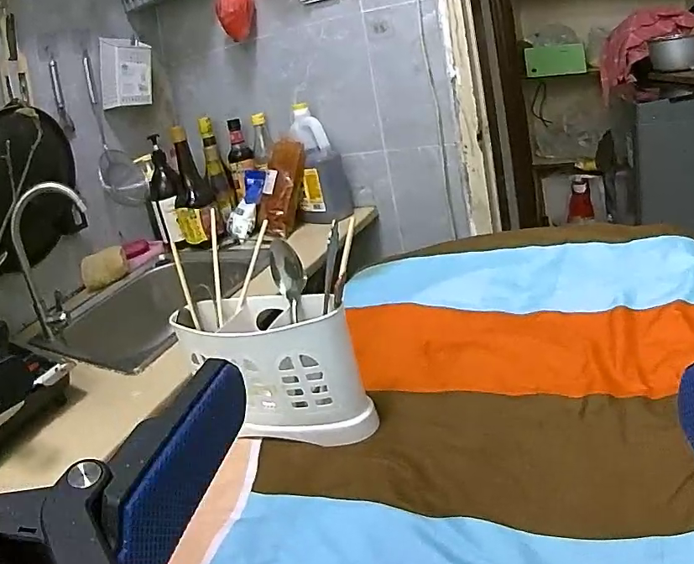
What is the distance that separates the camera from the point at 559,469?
0.358 m

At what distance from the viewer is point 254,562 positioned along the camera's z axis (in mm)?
344

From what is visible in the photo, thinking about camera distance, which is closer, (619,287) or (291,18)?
(619,287)

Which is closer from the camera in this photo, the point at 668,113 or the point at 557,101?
the point at 668,113

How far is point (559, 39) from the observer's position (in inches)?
72.11

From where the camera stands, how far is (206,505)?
1.369 ft

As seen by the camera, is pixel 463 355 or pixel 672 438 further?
pixel 463 355

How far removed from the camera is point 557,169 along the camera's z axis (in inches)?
82.14

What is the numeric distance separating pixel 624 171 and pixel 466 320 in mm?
1143

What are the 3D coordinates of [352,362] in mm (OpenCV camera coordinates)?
(3, 70, 452)

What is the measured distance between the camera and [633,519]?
0.293 m

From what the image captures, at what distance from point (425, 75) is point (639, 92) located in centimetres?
72.9

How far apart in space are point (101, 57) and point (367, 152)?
0.672 m

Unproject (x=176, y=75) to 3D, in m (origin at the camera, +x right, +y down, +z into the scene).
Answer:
(-0.459, -0.504, 1.204)

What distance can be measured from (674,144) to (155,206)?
1274 millimetres

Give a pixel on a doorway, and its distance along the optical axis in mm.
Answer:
(621, 29), 1586 mm

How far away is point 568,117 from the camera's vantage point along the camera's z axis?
197.1 centimetres

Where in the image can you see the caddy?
[284, 365]

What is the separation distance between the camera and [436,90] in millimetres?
958
